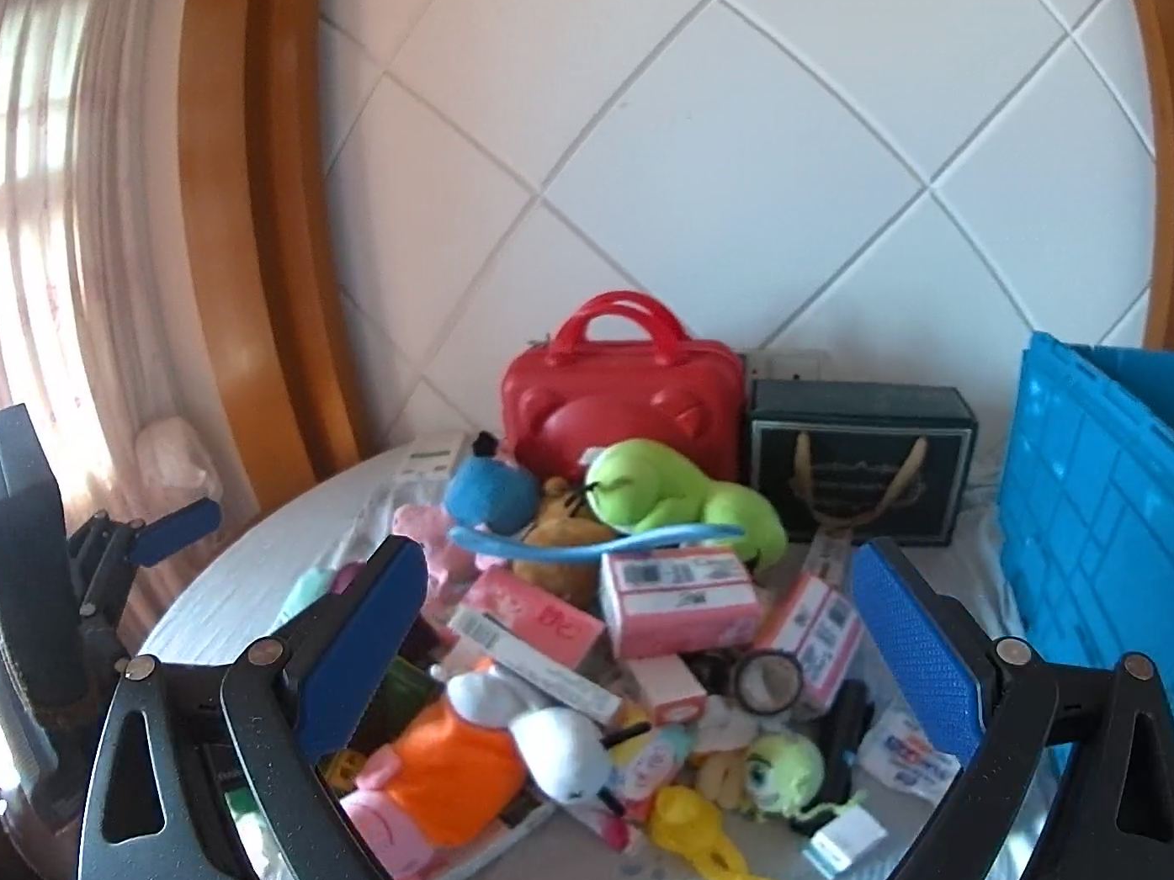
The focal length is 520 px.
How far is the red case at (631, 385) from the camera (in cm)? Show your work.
Actual span ~ 28.6 cm
Edges: (501, 386), (744, 385)
Span in pixels = sqrt((744 - 501)**2 + (386 - 385)**2) = 243 px
Depth = focal length * actual span / span in pixels = 520 * 28.6 / 243 = 61.2 cm
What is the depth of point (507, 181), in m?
0.770
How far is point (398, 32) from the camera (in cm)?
69.7
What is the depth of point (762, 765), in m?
0.284
